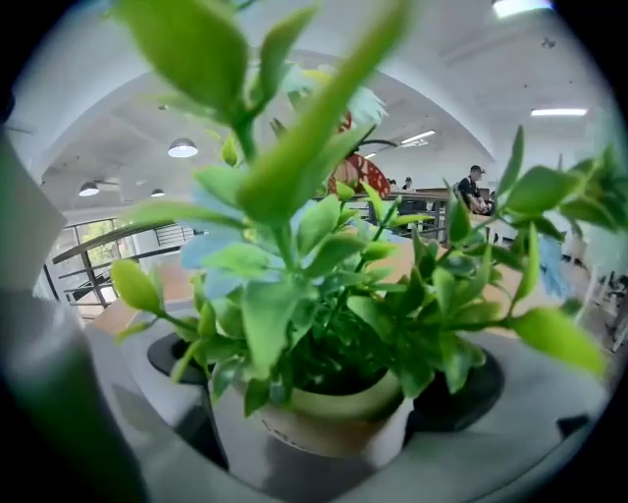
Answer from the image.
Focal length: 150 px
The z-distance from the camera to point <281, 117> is 12 ft.
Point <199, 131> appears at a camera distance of 10 ft.
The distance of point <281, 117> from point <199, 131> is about 8 ft.
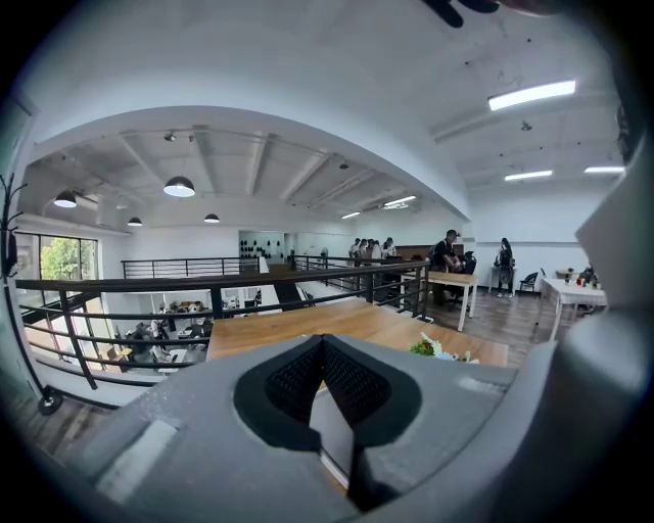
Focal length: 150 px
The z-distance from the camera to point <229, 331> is 2 ft.
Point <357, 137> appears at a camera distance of 4 ft.
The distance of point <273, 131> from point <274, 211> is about 19 ft.
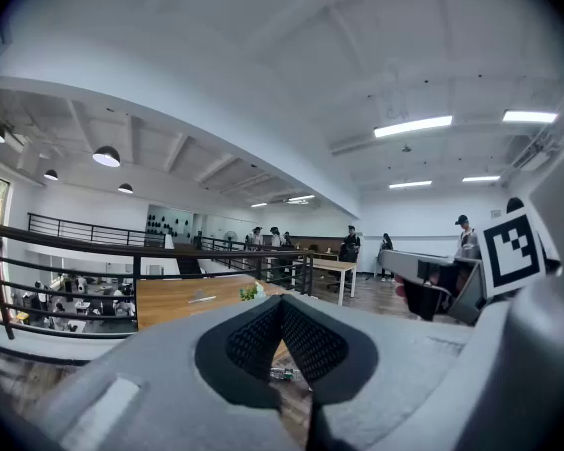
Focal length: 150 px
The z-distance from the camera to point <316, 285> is 13 ft.
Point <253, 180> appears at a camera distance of 20 ft.
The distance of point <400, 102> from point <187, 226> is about 28 ft.
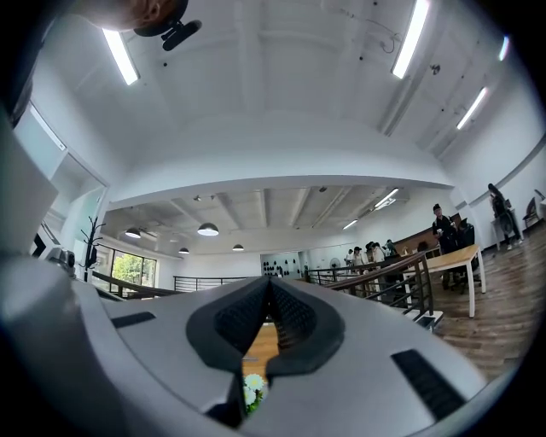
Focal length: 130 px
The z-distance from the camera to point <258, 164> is 5 ft.
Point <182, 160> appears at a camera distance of 5 ft.
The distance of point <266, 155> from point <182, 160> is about 4 ft.
